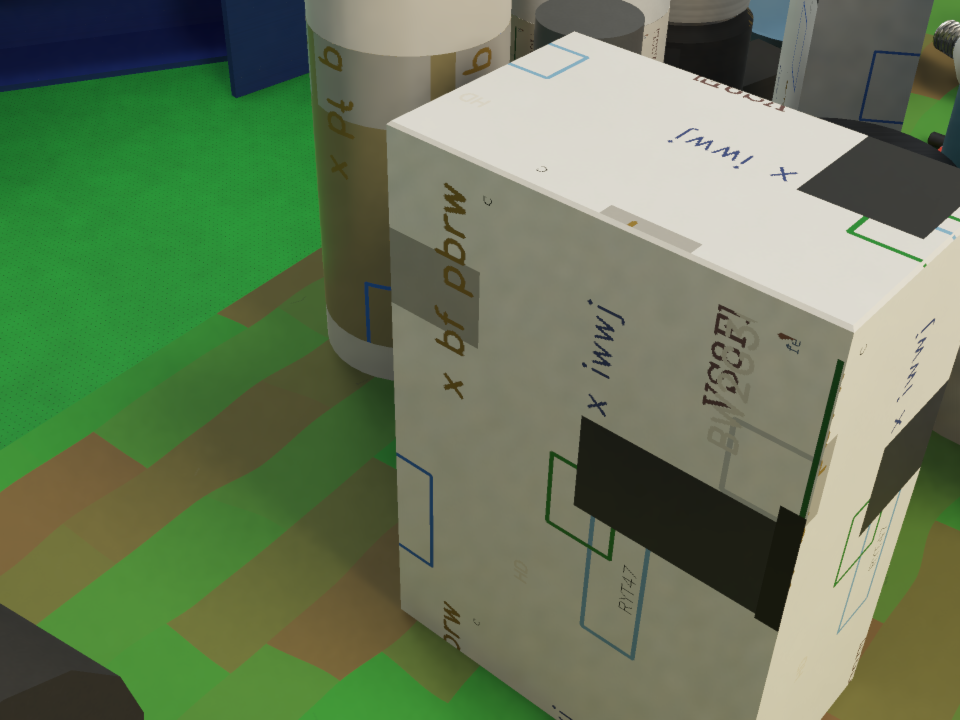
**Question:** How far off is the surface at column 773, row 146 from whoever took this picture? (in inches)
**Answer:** Approximately 10.4 inches

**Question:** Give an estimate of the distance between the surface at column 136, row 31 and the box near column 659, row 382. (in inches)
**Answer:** Approximately 88.8 inches

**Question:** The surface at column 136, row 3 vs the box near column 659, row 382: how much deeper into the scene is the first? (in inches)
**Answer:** Approximately 80.1 inches

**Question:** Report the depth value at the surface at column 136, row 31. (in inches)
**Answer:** Approximately 91.2 inches

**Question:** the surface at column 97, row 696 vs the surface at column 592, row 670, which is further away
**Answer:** The surface at column 592, row 670

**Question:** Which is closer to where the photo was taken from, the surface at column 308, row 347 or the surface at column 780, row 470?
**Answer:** The surface at column 780, row 470

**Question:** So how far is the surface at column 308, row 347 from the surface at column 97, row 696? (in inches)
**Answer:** Approximately 10.3 inches

